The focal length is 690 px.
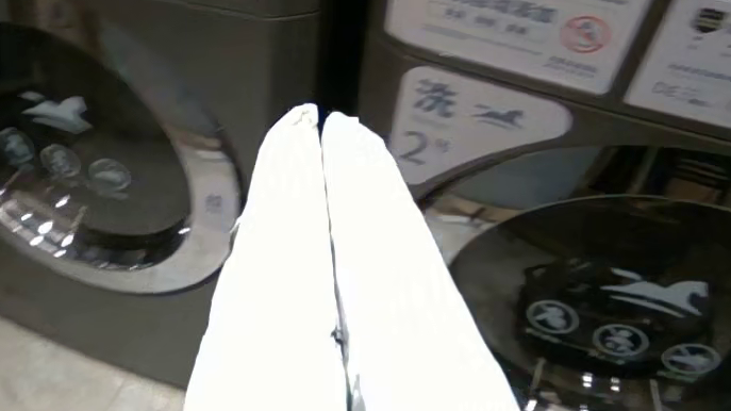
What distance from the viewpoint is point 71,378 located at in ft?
4.248

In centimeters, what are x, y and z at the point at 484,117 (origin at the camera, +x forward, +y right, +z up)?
(66.1, 10.5, 8.1)

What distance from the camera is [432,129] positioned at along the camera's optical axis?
0.687 metres

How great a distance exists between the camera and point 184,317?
1099mm

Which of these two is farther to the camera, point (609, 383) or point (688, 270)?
point (609, 383)

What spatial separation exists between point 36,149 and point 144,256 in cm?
21.9

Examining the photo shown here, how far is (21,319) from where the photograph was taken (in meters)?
1.309

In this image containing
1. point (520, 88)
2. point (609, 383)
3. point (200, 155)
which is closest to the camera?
point (520, 88)

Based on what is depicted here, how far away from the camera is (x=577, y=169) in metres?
0.683

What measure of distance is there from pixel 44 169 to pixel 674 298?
2.627 feet

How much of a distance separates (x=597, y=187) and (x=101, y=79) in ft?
1.796

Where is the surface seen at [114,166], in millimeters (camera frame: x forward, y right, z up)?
(893, -334, 52)

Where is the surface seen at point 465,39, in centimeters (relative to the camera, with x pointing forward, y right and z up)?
(60.8, 8.2, 14.1)

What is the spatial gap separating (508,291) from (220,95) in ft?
1.321

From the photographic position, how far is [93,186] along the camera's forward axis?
3.076ft

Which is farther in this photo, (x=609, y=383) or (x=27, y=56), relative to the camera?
(x=609, y=383)

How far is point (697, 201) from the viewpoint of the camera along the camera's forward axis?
678mm

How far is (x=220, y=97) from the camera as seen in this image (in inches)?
29.61

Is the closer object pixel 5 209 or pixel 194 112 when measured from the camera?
pixel 194 112

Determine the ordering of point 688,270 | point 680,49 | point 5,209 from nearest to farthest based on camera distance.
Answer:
point 680,49
point 688,270
point 5,209

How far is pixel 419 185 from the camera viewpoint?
0.746 m

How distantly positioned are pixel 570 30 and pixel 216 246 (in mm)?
549

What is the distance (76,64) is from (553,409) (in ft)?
2.431
